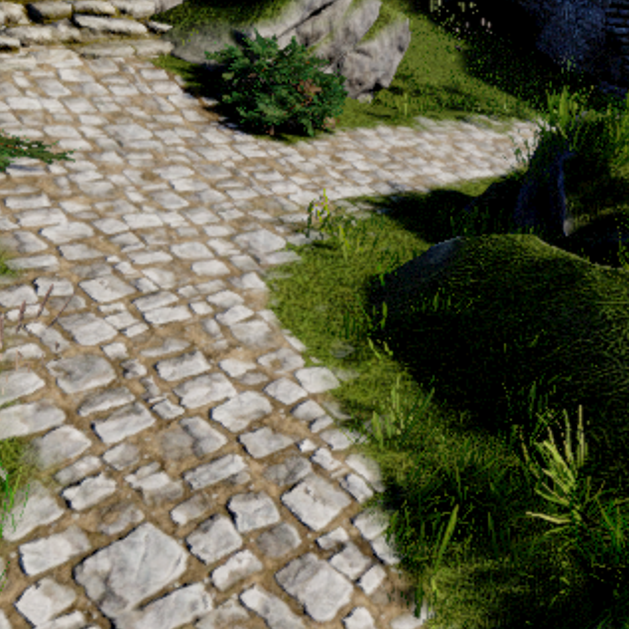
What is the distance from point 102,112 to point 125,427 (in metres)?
5.56

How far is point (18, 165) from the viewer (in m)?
7.22

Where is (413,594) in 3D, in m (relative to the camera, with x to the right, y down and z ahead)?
(0.60, 1.66, 3.64)

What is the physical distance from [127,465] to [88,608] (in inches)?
37.3

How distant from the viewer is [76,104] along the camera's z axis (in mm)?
8662

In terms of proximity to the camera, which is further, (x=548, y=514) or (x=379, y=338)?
(x=379, y=338)

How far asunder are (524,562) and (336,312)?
3.01 metres

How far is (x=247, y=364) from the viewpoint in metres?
5.15

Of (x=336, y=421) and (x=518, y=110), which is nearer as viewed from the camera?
(x=336, y=421)

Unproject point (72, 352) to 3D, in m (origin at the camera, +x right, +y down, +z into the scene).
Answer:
(-1.71, 0.29, 4.98)

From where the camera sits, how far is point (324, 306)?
6.15 meters

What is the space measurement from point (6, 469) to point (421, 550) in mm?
2497

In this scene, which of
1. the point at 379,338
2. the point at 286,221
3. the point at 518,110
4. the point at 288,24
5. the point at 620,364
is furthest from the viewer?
the point at 518,110

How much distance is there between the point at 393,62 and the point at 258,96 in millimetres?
4477

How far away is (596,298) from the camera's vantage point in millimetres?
5016

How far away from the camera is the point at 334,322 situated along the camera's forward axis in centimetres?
597

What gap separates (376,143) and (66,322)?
634 cm

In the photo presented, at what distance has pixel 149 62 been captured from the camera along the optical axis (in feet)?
32.7

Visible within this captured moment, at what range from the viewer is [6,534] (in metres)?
3.70

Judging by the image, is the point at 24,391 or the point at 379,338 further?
the point at 379,338

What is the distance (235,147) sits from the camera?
882 centimetres

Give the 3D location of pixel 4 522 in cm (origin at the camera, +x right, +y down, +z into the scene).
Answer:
(-165, 116, 376)

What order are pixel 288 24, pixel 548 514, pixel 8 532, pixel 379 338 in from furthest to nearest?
pixel 288 24 > pixel 379 338 > pixel 548 514 > pixel 8 532
